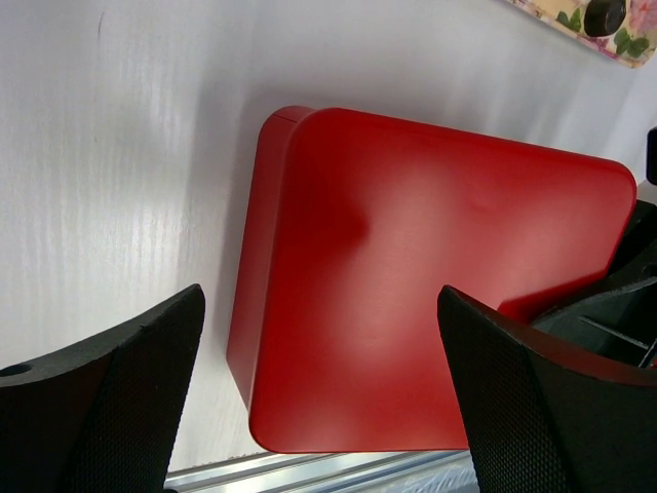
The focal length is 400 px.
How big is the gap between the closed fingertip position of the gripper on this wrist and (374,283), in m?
0.048

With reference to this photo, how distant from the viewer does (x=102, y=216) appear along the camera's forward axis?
198mm

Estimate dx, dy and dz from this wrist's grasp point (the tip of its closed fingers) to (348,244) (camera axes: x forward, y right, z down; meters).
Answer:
(0.031, 0.012, -0.020)

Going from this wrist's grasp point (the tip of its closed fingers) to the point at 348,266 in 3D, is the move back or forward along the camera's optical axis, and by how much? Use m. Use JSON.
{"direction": "forward", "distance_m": 0.035}

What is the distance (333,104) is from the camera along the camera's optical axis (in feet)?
0.765

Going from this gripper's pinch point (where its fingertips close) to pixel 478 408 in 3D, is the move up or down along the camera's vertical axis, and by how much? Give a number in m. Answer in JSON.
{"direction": "down", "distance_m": 0.026}

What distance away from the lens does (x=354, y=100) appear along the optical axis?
0.781 ft

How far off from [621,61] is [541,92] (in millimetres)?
74

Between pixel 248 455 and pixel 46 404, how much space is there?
0.927 ft

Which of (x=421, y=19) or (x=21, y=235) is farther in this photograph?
(x=421, y=19)

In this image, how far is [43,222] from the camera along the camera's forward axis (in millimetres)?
187

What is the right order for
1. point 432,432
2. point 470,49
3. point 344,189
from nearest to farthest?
point 344,189 → point 432,432 → point 470,49

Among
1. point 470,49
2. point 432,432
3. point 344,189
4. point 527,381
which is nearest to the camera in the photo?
point 527,381

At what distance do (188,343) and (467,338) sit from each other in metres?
0.089

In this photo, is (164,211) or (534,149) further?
(164,211)

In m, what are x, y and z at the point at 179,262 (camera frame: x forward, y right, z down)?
(0.226, -0.085, 0.008)

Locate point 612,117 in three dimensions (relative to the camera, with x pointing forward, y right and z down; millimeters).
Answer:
(361, 256, -119)

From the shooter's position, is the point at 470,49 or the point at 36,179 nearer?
the point at 36,179

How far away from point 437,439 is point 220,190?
0.191 m

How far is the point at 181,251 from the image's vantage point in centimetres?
22.4

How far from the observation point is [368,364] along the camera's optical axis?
205 mm

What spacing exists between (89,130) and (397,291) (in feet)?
0.528

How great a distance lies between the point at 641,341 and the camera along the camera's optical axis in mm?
220

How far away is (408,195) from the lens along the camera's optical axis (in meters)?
0.179

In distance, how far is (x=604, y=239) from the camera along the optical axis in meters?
0.210

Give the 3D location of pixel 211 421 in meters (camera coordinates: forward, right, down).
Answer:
(0.282, -0.083, 0.122)

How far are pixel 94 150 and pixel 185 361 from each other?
11.7cm
